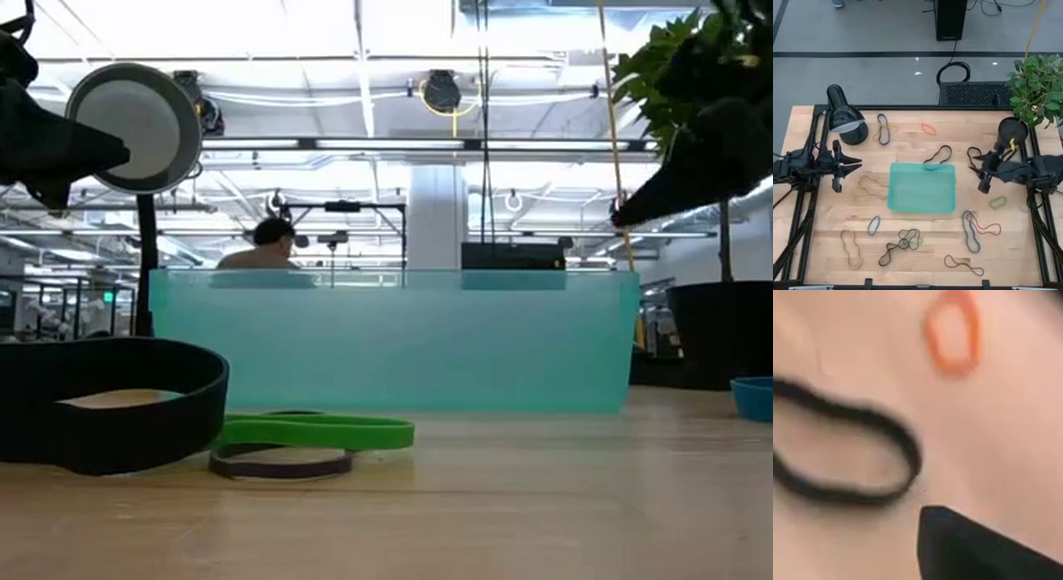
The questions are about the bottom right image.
**Question:** Quick one: depth of the surface at [975, 443]? Give it in meters.
**Answer:** 0.323 meters.

**Question:** Give the depth of the surface at [827, 505] relative to the camera. Give it in meters.
**Answer:** 0.265 meters.

**Question:** What's the camera depth reading for the surface at [950, 536]? Give it in meters.
**Answer:** 0.096 meters.

